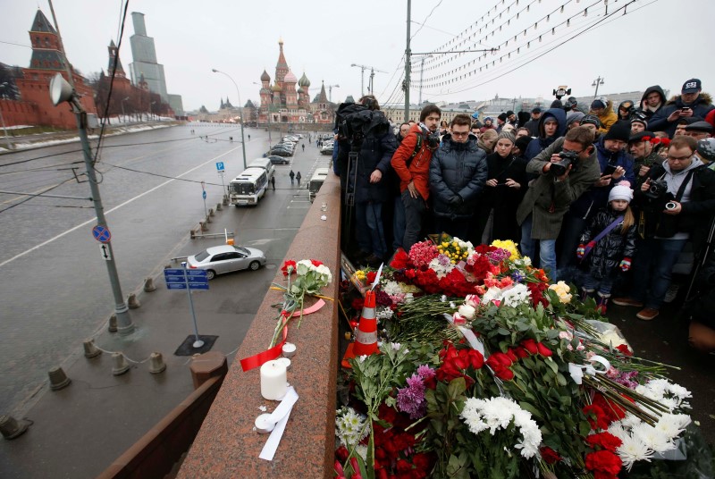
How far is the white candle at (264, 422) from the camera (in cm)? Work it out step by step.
Opposite edges: (254, 423), (275, 423)
True size ≈ 8.3 cm
Size in pixels = 275 - 254 = 21 px
Focal length ≈ 340 px
Distance from the camera = focal length × true size / size in pixels = 340 × 8.3 / 21 = 134.4 cm
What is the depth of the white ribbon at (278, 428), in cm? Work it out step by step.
Opposite edges: (292, 386), (262, 459)
True size ≈ 31.6 cm
Size in pixels = √((292 - 262)² + (459 - 386)²) = 79 px
Distance from the camera = focal length × true size / size in pixels = 340 × 31.6 / 79 = 136.0 cm
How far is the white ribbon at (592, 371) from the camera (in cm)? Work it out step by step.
Opposite edges: (570, 376), (607, 360)
True size ≈ 21.1 cm
Size in pixels = √((607 - 570)² + (376 - 360)²) = 40 px
Distance from the camera = focal length × true size / size in pixels = 340 × 21.1 / 40 = 179.4 cm
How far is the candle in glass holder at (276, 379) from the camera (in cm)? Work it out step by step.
Opposite edges: (274, 359), (274, 401)
True size ≈ 18.1 cm
Size in pixels = 401 - 359 = 42 px
Distance from the camera = focal length × true size / size in pixels = 340 × 18.1 / 42 = 146.5 cm
